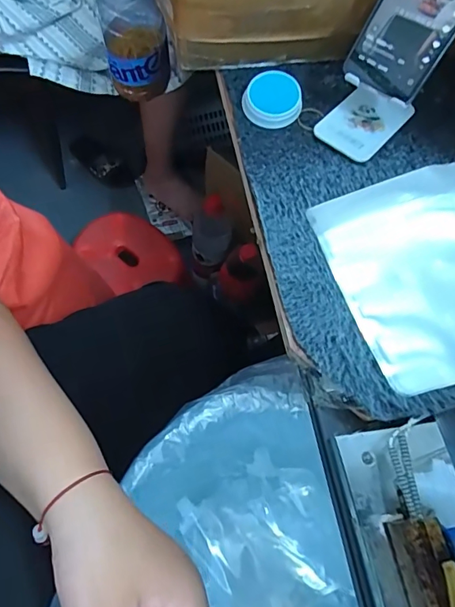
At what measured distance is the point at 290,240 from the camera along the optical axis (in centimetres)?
43.6

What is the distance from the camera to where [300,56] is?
1.699ft

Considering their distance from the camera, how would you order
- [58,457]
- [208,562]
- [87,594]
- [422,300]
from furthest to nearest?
[208,562]
[422,300]
[58,457]
[87,594]

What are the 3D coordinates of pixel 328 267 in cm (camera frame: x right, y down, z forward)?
(9.0, -3.6, 43.0)

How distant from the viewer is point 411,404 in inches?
14.86

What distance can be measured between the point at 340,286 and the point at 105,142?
1.149 metres

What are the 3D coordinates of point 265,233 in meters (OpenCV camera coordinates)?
(0.034, -0.068, 0.434)

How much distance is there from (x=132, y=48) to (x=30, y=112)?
481 millimetres

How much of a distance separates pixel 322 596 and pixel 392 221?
45.0 cm

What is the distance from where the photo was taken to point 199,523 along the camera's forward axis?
58.3 cm

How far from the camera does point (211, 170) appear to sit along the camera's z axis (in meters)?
0.972

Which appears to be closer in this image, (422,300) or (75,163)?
(422,300)

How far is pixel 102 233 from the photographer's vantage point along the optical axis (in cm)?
103.2

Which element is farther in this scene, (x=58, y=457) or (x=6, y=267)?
(x=6, y=267)

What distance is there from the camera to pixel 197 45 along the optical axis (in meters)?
0.487

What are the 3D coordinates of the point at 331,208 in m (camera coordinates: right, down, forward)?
(0.098, -0.093, 0.447)

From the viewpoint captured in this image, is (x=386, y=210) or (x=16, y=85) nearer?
(x=386, y=210)

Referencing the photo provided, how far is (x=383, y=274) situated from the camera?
0.430m

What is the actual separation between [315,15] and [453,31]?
0.448ft

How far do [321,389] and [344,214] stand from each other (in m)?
0.164

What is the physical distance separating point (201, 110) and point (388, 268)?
85.5 cm

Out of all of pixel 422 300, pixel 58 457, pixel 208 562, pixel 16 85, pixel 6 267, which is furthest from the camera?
pixel 16 85

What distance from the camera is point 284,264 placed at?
0.426 meters
